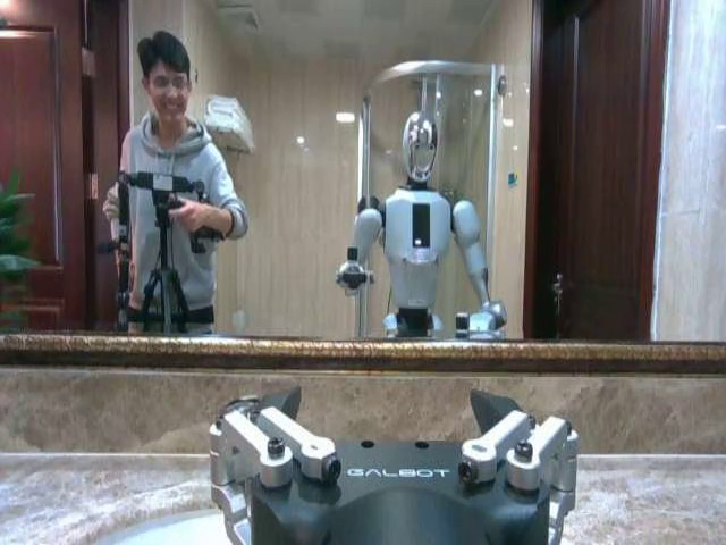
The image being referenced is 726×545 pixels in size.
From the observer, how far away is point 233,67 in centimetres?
267.3

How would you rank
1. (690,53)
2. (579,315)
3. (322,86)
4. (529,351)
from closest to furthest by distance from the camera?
(529,351) < (690,53) < (579,315) < (322,86)

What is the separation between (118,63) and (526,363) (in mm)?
2137

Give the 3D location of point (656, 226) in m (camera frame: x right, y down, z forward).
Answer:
(0.827, -0.112, 1.057)

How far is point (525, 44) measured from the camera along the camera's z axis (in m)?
1.937

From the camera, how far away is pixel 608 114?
1453mm

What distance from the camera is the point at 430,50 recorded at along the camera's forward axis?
2.786 m

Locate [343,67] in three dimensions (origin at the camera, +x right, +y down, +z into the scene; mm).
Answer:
(-221, -1289, 2973)

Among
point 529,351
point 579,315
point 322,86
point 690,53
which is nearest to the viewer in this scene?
point 529,351

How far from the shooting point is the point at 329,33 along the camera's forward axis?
8.633 feet

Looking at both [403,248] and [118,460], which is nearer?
[118,460]

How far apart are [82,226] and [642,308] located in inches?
91.89

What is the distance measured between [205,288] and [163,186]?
1.054ft

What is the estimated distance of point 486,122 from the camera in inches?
92.04

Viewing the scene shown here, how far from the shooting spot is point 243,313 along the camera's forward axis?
2.971 metres

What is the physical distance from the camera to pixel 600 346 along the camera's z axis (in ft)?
1.567

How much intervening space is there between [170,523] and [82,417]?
0.706ft

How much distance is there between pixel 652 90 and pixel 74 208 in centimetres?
240.0

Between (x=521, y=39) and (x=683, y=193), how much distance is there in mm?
1290

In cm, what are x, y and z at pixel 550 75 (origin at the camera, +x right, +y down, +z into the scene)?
(88.3, -74.3, 178.2)

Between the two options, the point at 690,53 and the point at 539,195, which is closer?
the point at 690,53

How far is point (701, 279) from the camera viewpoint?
92.6 centimetres

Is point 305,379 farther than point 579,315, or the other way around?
point 579,315
